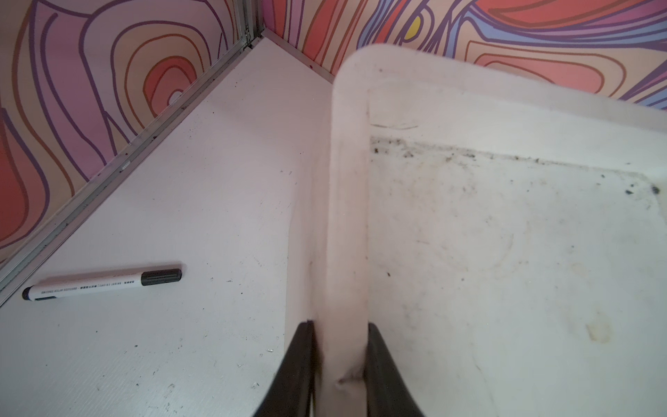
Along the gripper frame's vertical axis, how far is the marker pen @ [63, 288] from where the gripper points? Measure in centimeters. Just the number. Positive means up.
-10.4
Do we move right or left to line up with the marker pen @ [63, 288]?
left
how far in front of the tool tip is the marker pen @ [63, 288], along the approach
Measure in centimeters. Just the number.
12.7
